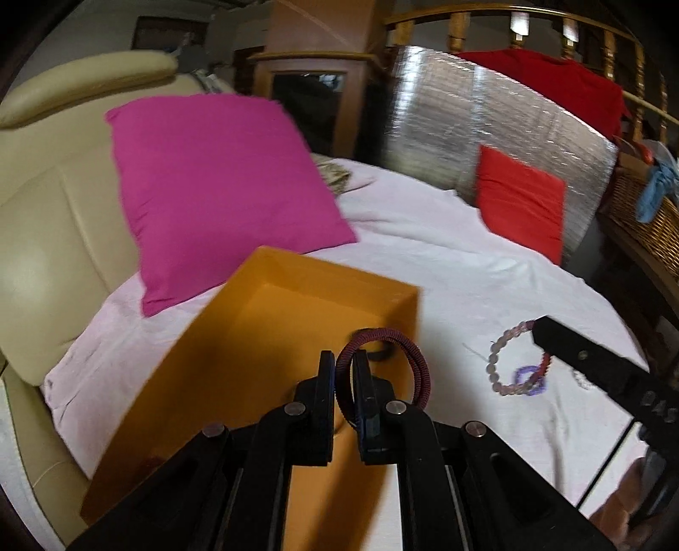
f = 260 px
[request] the surface at (226, 406) further from lens than the surface at (376, 68)
Format: JSON
[reply] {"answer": false}
[request] Who's closer to the camera, the surface at (143, 237) or the surface at (429, 140)? Format: JSON
[reply] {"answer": "surface at (143, 237)"}
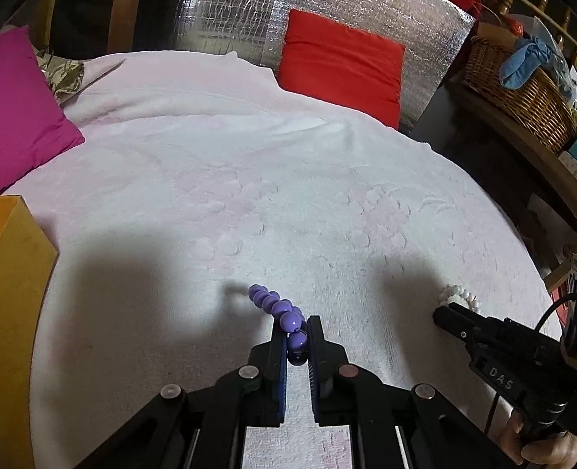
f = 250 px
[request] the surface at (259, 407) further from lens than the surface at (385, 188)
Format: JSON
[reply] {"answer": false}
[request] Who's closer to the camera, the surface at (475, 371) or the surface at (349, 170)? Format: JSON
[reply] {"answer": "surface at (475, 371)"}
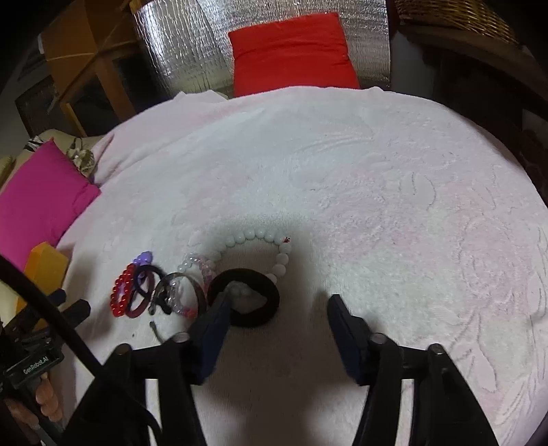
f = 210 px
[request] the surface at (392, 246) further from lens than the surface at (200, 241)
Format: JSON
[reply] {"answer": false}
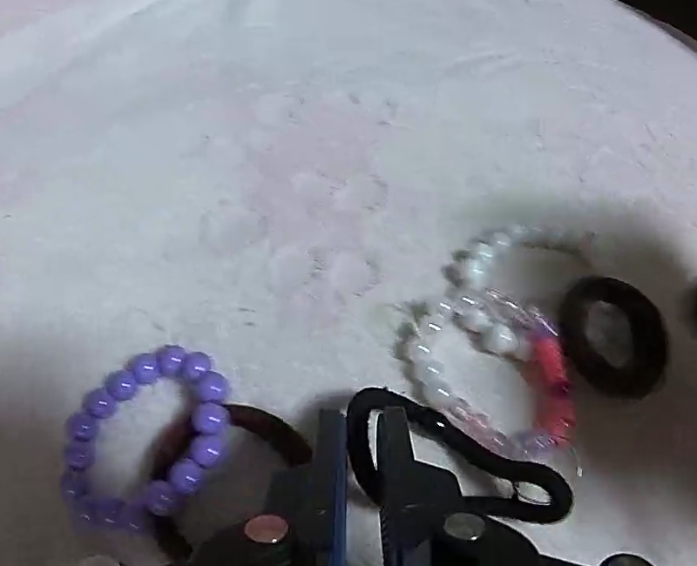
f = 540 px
[request] the surface at (664, 524) further from lens than the surface at (237, 94)
Format: JSON
[reply] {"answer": false}
